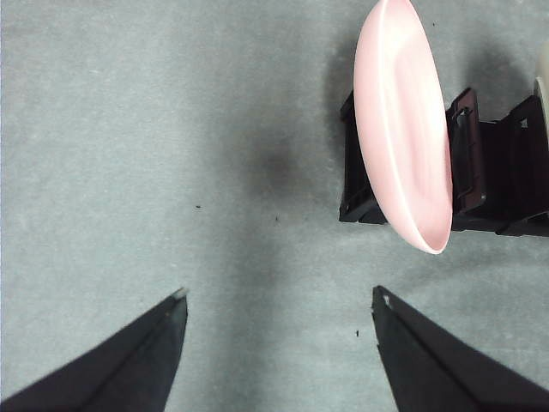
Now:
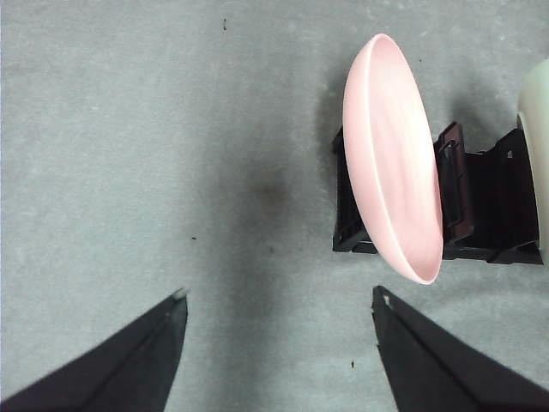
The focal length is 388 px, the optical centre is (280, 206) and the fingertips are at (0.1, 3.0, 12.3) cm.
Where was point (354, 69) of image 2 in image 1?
[366, 32]
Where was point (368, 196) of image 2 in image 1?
[380, 168]
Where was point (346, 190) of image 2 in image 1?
[354, 159]
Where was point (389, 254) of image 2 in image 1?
[398, 222]
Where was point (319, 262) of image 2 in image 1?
[325, 232]
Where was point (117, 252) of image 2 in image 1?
[120, 220]
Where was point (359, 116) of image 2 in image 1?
[371, 83]
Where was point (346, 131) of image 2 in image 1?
[357, 99]
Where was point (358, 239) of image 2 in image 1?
[365, 210]
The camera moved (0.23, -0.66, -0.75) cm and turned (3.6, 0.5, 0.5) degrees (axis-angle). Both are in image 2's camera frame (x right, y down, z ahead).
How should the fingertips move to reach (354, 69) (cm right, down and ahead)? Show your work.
In image 1: (366, 32)
Lens distortion: small, but the shift is too small to rely on once the turn is undone
Depth by eye ≈ 27.5 cm
Right of the camera = (x - centre x) * depth / focal length = (354 - 280) * 27.5 / 388 = 5.2 cm
Down from the camera = (y - centre y) * depth / focal length = (69 - 206) * 27.5 / 388 = -9.7 cm
Offset = (right, down, depth) - fingertips = (5.2, -9.7, 27.5) - (0.1, 3.0, 12.3) = (5.1, -12.7, 15.2) cm
Would the fingertips close on that exact spot? no
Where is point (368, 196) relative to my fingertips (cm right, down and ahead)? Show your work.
In image 1: (380, 168)
Lens distortion: small
With the camera's turn undone = (380, 168) rotated by (-3.6, -0.5, -0.5) degrees = (376, 192)
Disparity in x = 376 - 368 = 8 px, too small to triangulate
Depth by eye ≈ 24.6 cm
Right of the camera = (x - centre x) * depth / focal length = (368 - 280) * 24.6 / 388 = 5.6 cm
Down from the camera = (y - centre y) * depth / focal length = (196 - 206) * 24.6 / 388 = -0.6 cm
Offset = (right, down, depth) - fingertips = (5.6, -0.6, 24.6) - (0.1, 3.0, 12.3) = (5.5, -3.6, 12.3) cm
Would the fingertips close on that exact spot? no
